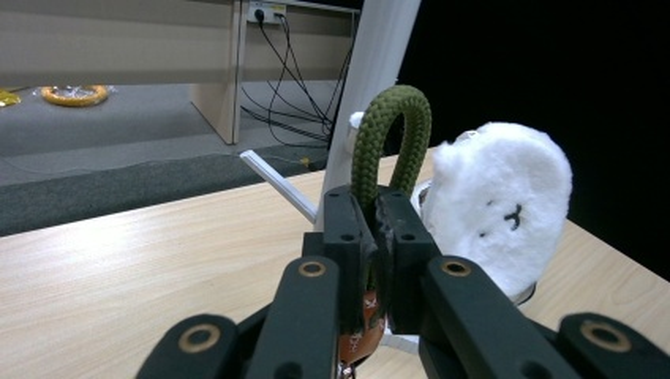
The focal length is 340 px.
Of pixel (508, 242) and the thin peg at (278, 187), the one nearer the lens is the thin peg at (278, 187).
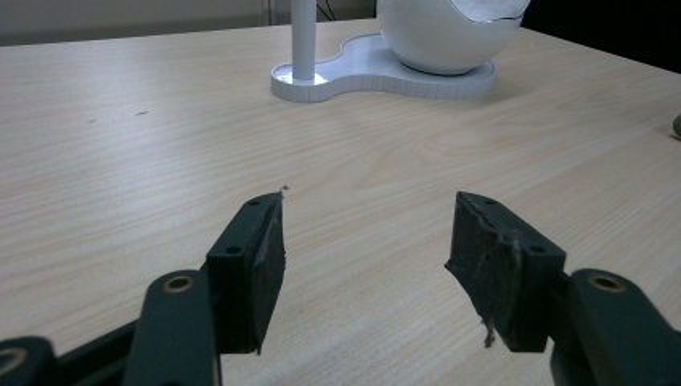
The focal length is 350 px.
Of the white stand at (378, 68) and pixel (546, 280), the one nearer the lens is pixel (546, 280).
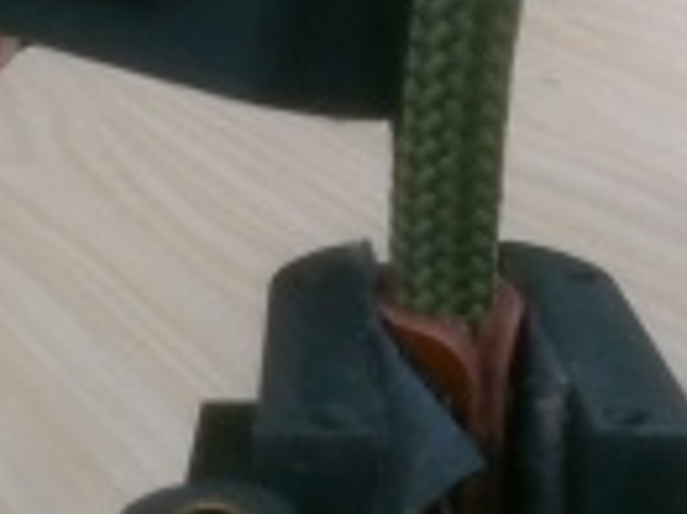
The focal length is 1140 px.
Of pixel (123, 49) and pixel (112, 191), the one nearer the lens is pixel (123, 49).
